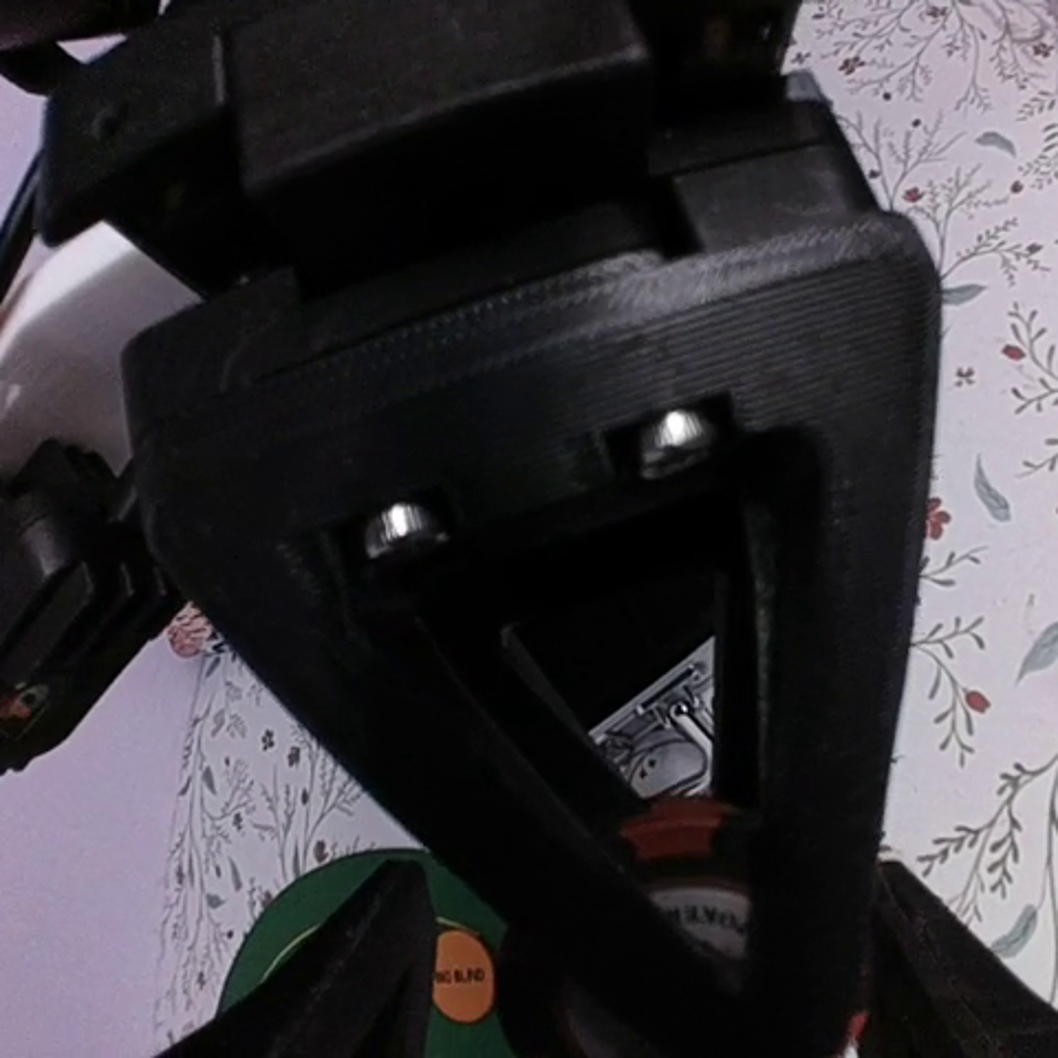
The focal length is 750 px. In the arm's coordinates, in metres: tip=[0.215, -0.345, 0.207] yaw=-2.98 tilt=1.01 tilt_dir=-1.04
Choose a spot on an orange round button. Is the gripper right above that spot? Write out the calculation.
Orange round button: pixel (463, 975)
Where the gripper would land: (910, 865)
Gap right in the image ≈ -0.219 m
Gap up in the image ≈ -0.055 m
Image right, in the arm's axes = (cos(yaw), sin(yaw)) = (cos(-2.98), sin(-2.98)) = (-0.987, -0.161)
Image up, in the arm's axes = (-sin(yaw), cos(yaw)) = (0.161, -0.987)
Move = gap right * image right + gap up * image up = -0.219 * (-0.987, -0.161) + (-0.055) * (0.161, -0.987) = (0.207, 0.090) m
New position = tip + move = (0.215, -0.345) + (0.207, 0.090) = (0.422, -0.255) m
Length of the move = sqrt(0.207^2 + 0.090^2) = 0.226 m
Lined up (within 0.02 m)? 0.226 >= 0.02, so no
